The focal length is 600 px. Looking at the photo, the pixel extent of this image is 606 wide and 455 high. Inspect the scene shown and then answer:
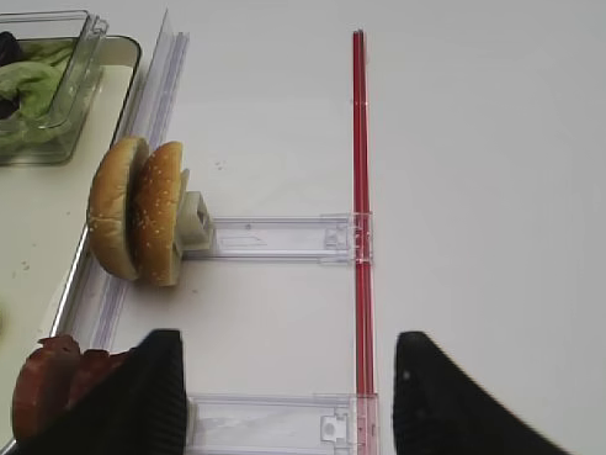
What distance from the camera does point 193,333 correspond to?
0.375m

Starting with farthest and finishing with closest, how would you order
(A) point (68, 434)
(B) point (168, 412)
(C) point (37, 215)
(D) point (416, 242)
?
(C) point (37, 215) > (D) point (416, 242) > (B) point (168, 412) > (A) point (68, 434)

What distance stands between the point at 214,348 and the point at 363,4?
365 mm

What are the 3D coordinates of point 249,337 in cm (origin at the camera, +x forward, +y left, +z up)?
(37.2, 3.3, -6.8)

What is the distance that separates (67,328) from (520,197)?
1.032ft

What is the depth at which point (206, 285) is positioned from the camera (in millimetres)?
395

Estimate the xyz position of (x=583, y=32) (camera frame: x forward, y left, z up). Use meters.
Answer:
(0.522, -0.241, 0.167)

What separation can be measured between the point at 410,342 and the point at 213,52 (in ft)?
1.560

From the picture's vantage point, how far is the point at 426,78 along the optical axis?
19.69 inches

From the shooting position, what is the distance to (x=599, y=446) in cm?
32.4

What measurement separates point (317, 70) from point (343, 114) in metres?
0.059

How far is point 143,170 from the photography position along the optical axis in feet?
1.204

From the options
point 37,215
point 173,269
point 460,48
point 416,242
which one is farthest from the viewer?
point 460,48

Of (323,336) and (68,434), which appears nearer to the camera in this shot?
(68,434)

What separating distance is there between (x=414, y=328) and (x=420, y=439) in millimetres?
275

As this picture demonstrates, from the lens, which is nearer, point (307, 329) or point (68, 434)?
point (68, 434)

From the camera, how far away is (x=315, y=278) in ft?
1.293

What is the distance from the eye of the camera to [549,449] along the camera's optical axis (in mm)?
78

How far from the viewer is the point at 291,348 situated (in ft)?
1.201

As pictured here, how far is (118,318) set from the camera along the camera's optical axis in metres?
0.384

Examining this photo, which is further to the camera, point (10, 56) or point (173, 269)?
point (10, 56)

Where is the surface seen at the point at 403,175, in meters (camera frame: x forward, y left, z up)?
(0.440, -0.073, 0.038)

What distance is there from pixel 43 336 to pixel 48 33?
0.282 m
